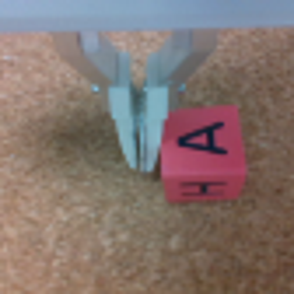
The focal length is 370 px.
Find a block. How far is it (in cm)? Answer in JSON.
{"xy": [201, 159], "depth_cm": 15.4}
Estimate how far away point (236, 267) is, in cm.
17.0
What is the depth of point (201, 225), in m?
0.180
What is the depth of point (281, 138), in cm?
19.5
